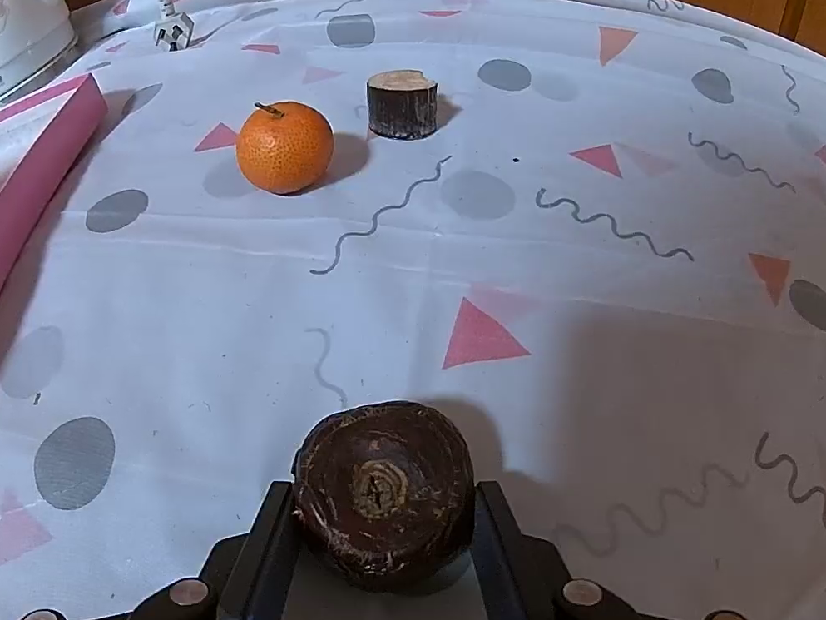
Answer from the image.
If the arm was aimed at the dark cut stub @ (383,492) but stopped at the white kettle, on which side of its target did it miss, right or left?
left

Flicking between left and right images of a stereo camera here, which would appear to jump more: the white kettle or the dark cut stub?
the dark cut stub

Pulling the white kettle to centre it in the picture: is the trailing edge its left or right side?
left

To stretch a string straight from the camera to one object, which needs the shorter string, the white kettle or the dark cut stub?
the dark cut stub

Tearing strips off a print of this image starting at its bottom, which of the dark cut stub or the white kettle is torn away first?
the dark cut stub

Sliding a ruler held flat across the picture from its bottom edge upward, which of the white kettle or the dark cut stub does the ruler reach first?
the dark cut stub

